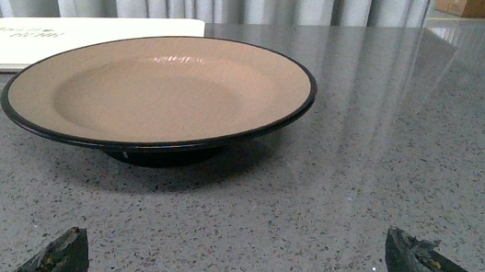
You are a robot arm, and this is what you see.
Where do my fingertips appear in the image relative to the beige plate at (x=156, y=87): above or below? Below.
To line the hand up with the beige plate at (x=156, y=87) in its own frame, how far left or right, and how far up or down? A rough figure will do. Left by 47 millimeters, then down by 43 millimeters.
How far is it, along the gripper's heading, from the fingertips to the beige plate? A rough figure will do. 246 millimeters.
